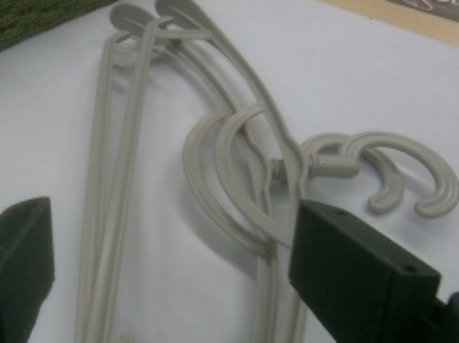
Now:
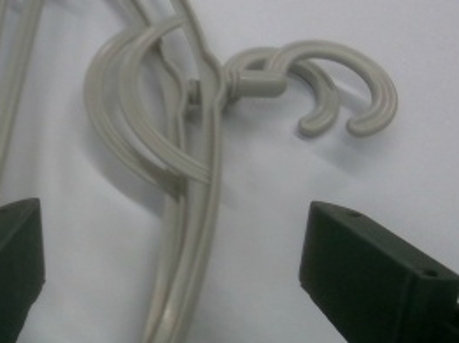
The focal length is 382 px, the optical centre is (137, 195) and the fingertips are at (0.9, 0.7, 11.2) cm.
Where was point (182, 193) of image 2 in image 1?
[274, 256]
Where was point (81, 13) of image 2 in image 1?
[173, 97]
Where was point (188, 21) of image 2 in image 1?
[268, 109]
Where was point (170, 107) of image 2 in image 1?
[257, 182]
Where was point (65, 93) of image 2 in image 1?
[162, 163]
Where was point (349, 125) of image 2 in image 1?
[417, 207]
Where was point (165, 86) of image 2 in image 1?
[251, 163]
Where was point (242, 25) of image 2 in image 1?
[314, 112]
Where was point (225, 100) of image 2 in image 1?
[307, 180]
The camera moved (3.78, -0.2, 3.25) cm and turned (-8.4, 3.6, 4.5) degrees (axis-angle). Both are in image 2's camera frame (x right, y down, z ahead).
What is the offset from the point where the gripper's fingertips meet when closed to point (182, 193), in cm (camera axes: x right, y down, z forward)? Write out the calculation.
In image 1: (274, 256)
Lens distortion: small
Corrected for the turn = (274, 256) rotated by (8.4, -3.6, -4.5) degrees = (248, 189)
Disparity in x = 248 − 182 = 66 px
Pixels from centre = 248 − 137 = 111 px
Depth = (focal length × move right − pixels from centre × move ahead) ÷ disparity = (382 × 3.78 − 111 × 3.25) ÷ 66 = (1443.96 − 360.75) ÷ 66 = 1083.21 ÷ 66 = 16.4 cm
Right of the camera = (x − centre x) × depth ÷ focal length = (182 − 137) × 16.4 ÷ 382 = 1.9 cm
Down from the camera = (y − centre y) × depth ÷ focal length = (193 − 195) × 16.4 ÷ 382 = -0.1 cm
From the fingertips = (right, down, depth) − fingertips = (1.9, -0.1, 16.4) − (0.9, 0.7, 11.2) = (1.0, -0.8, 5.2) cm
Between the fingers? no
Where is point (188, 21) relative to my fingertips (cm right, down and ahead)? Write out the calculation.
In image 1: (268, 109)
Lens distortion: small
Corrected for the turn = (268, 109) rotated by (8.4, -3.6, -4.5) degrees = (238, 40)
Disparity in x = 238 − 188 = 50 px
Pixels from centre = 238 − 137 = 101 px
Depth = (focal length × move right − pixels from centre × move ahead) ÷ disparity = (382 × 3.78 − 101 × 3.25) ÷ 50 = (1443.96 − 328.25) ÷ 50 = 1115.71 ÷ 50 = 22.3 cm
Right of the camera = (x − centre x) × depth ÷ focal length = (188 − 137) × 22.3 ÷ 382 = 3.0 cm
Down from the camera = (y − centre y) × depth ÷ focal length = (21 − 195) × 22.3 ÷ 382 = -10.2 cm
From the fingertips = (right, down, depth) − fingertips = (3.0, -10.2, 22.3) − (0.9, 0.7, 11.2) = (2.1, -10.9, 11.1) cm
Between the fingers? no
